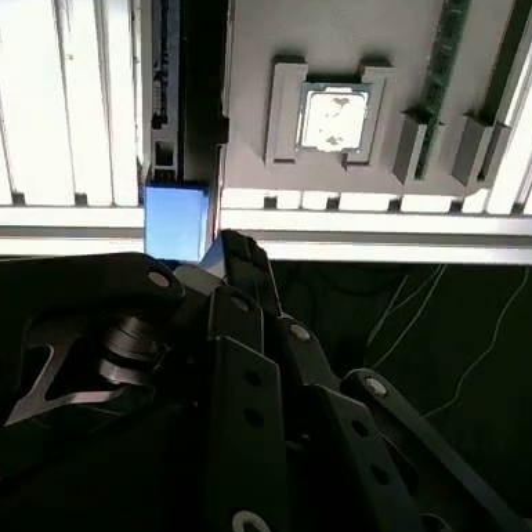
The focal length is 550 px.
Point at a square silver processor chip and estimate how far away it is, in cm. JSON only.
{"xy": [333, 108], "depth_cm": 29.4}
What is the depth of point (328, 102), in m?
0.292
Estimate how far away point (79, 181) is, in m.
0.339
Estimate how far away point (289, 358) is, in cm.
11.7
